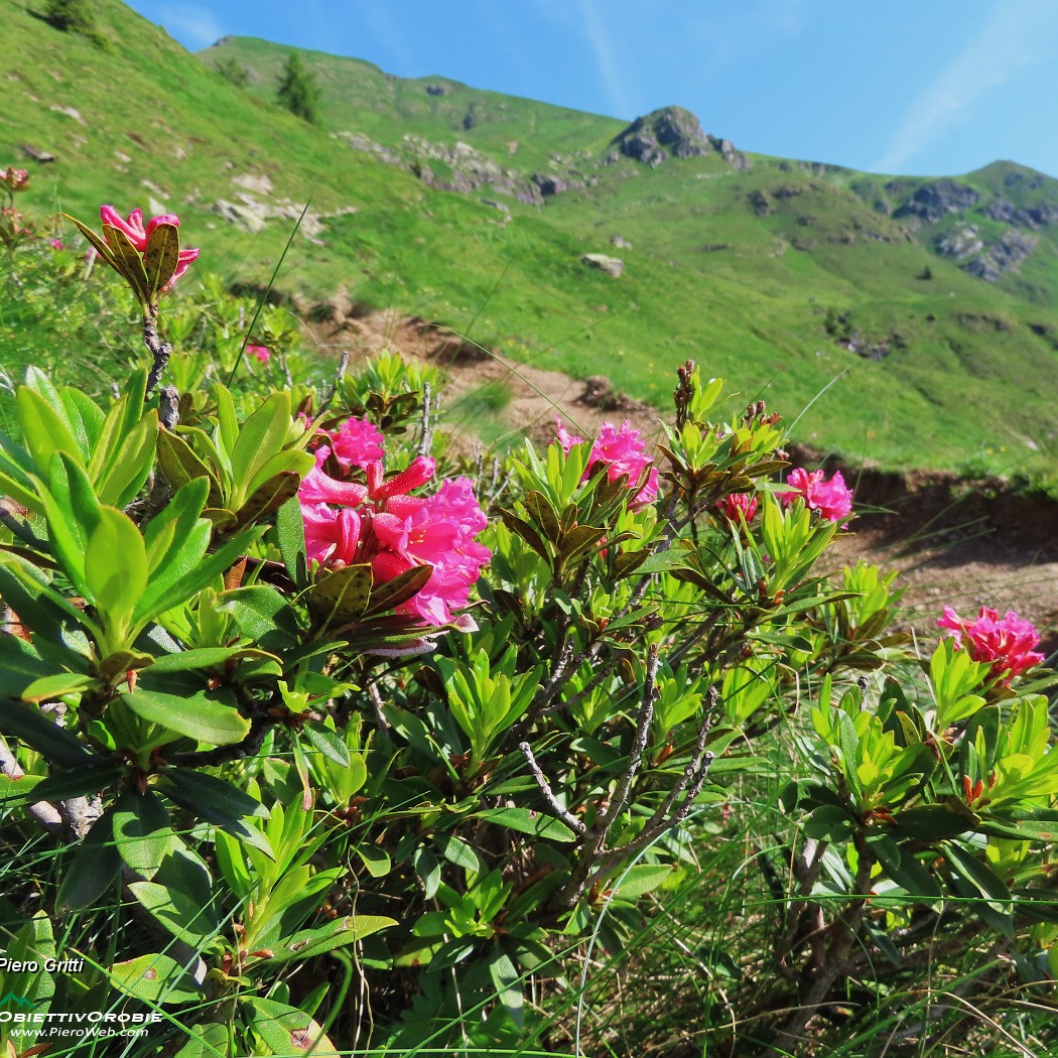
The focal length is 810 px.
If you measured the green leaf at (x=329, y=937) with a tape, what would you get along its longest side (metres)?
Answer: Around 0.041 metres, longest side.
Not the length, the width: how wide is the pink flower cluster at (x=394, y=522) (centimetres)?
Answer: Something like 6.0 centimetres.
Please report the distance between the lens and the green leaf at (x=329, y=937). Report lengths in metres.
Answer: Around 0.250 metres.
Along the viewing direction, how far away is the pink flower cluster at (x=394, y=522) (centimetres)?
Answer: It's about 24.0 centimetres away.
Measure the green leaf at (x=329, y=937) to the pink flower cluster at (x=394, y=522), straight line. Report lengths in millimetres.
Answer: About 131 millimetres, straight-line.
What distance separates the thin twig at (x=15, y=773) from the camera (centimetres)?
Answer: 25.0 centimetres from the camera.
